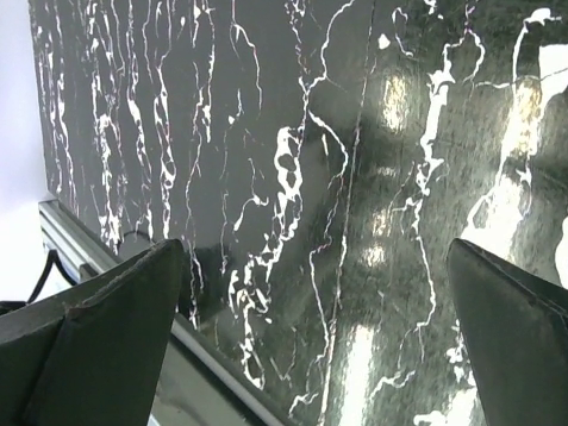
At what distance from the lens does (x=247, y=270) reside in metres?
0.341

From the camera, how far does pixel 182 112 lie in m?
0.369

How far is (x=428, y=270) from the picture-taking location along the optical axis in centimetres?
21.9

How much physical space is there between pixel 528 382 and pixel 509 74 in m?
0.123

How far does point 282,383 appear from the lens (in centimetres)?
33.5

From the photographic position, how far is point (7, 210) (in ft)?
2.469

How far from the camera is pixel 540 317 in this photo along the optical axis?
87mm

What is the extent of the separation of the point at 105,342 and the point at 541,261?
15.7 cm

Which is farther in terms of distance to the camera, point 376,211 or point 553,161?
point 376,211

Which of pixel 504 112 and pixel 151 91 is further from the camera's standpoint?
pixel 151 91

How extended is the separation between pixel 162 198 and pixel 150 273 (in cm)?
30.9

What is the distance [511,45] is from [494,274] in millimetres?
103

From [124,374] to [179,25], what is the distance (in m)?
0.297

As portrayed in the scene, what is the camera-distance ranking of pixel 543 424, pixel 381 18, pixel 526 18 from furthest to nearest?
pixel 381 18
pixel 526 18
pixel 543 424

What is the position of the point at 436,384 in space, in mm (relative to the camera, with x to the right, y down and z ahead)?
(76, 85, 229)

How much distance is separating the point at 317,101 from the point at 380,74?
0.150 ft

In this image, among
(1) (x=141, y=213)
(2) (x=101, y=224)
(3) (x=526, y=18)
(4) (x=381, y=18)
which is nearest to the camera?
(3) (x=526, y=18)

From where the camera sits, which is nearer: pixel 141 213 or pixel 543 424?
pixel 543 424

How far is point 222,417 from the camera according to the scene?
41.4 cm

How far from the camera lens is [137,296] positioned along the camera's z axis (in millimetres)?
118

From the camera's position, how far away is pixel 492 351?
0.368ft

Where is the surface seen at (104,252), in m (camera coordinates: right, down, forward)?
(-0.216, 0.047, 0.582)

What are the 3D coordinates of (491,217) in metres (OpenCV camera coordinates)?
(0.086, 0.002, 0.189)
